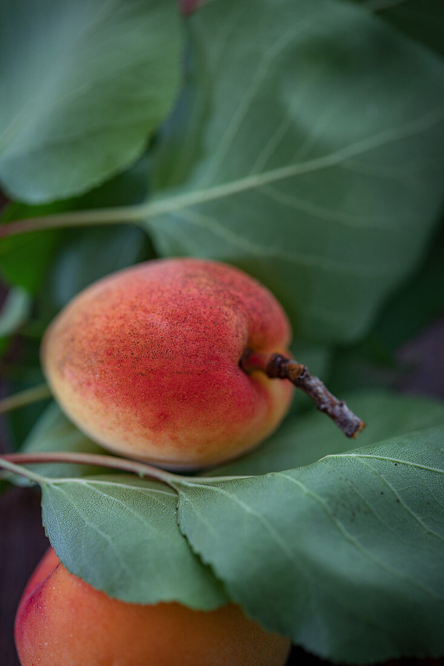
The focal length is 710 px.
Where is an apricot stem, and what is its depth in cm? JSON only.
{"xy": [305, 385], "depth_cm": 13.4}
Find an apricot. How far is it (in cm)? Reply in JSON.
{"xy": [169, 362], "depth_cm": 12.8}
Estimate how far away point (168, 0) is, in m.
0.168
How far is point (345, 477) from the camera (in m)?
0.121
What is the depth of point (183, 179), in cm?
17.3
